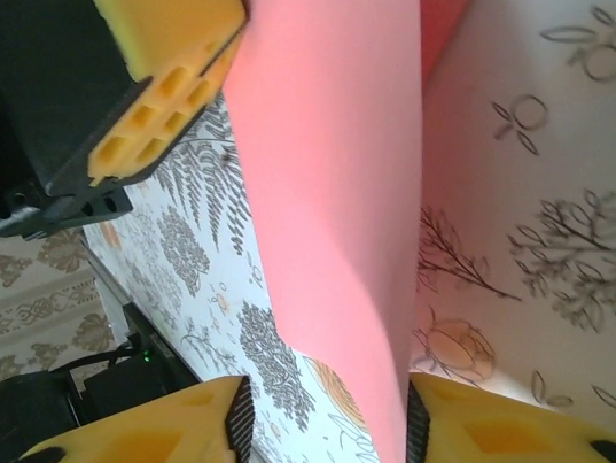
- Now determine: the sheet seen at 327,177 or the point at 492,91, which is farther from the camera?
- the sheet seen at 327,177
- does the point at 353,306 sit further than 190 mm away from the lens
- no
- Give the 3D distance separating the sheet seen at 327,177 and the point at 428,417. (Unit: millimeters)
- 58 mm
